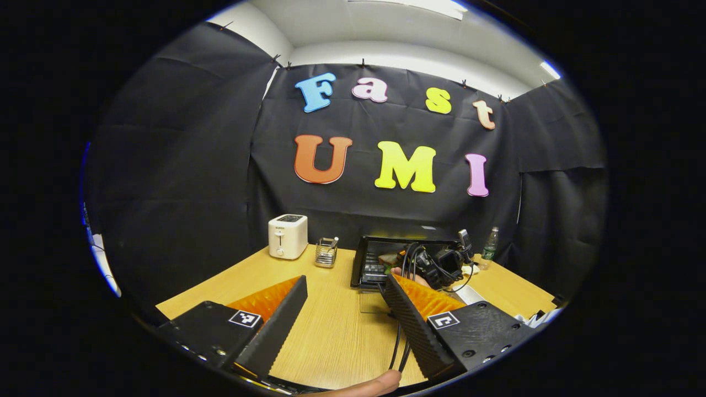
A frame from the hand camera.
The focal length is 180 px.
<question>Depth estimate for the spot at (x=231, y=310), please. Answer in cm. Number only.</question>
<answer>6.2</answer>
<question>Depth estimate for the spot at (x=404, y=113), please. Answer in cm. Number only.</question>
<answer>85.3</answer>
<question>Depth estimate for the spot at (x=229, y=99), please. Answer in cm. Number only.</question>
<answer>56.2</answer>
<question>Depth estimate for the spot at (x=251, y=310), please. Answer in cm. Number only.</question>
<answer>7.5</answer>
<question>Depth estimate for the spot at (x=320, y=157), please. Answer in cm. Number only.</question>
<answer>87.5</answer>
